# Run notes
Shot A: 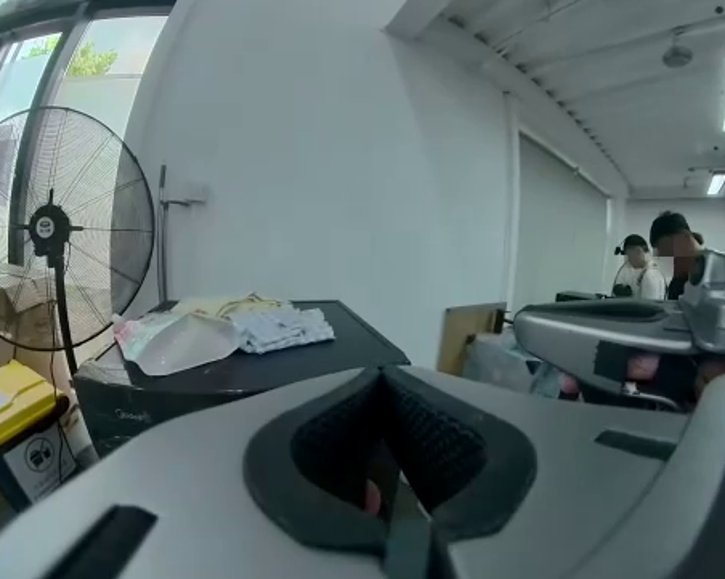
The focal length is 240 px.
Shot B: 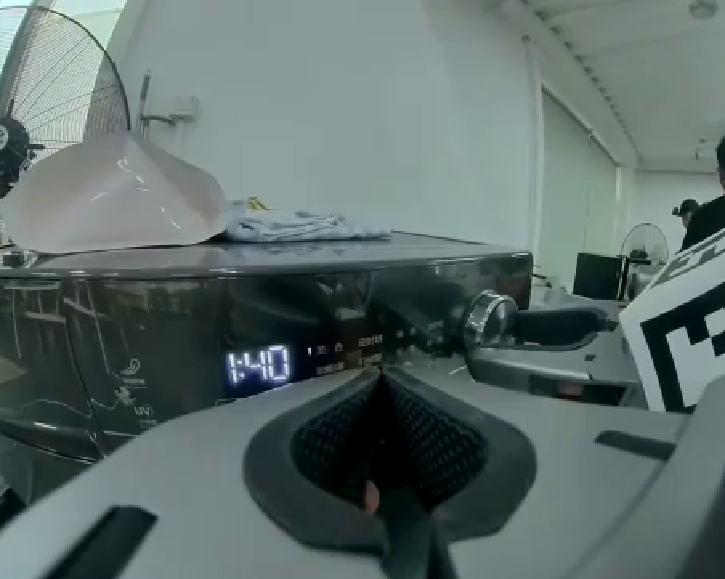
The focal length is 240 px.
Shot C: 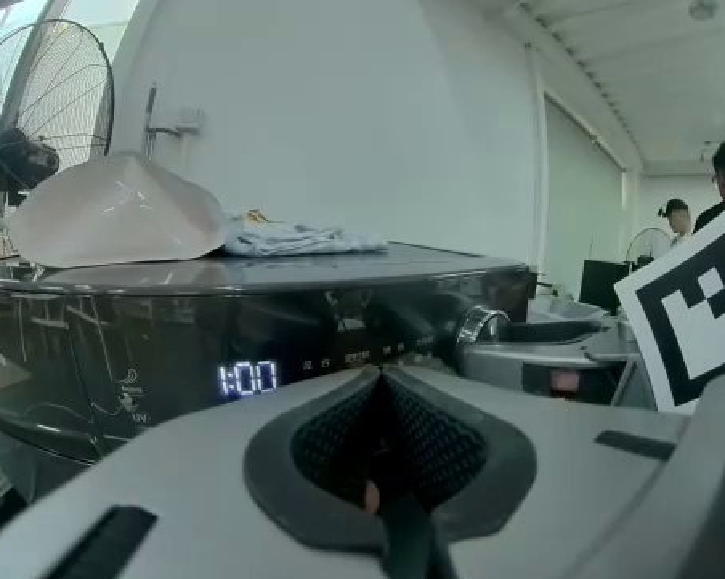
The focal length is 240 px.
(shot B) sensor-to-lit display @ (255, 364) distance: 12.1 cm
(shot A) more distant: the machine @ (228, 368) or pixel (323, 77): pixel (323, 77)
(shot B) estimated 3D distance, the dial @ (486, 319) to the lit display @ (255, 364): 15.9 cm
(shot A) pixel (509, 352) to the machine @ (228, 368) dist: 143.7 cm
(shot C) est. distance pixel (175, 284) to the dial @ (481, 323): 20.2 cm
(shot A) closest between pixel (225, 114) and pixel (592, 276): pixel (225, 114)
